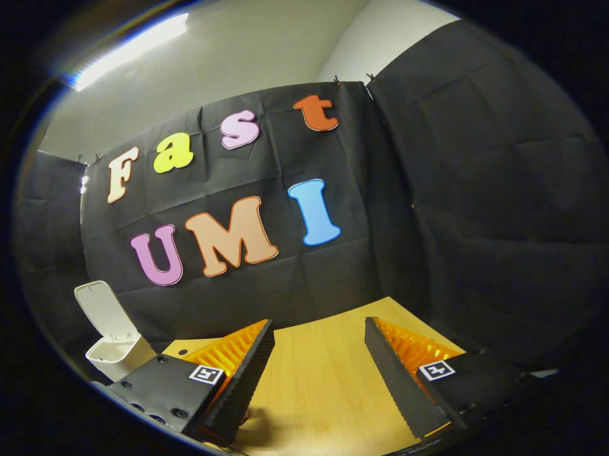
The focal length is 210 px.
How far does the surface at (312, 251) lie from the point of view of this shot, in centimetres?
103.2cm
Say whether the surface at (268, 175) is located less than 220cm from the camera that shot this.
Yes
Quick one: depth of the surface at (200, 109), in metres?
1.073m
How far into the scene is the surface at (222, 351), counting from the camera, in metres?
0.094m
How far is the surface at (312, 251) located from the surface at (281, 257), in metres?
0.158m
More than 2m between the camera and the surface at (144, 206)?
No
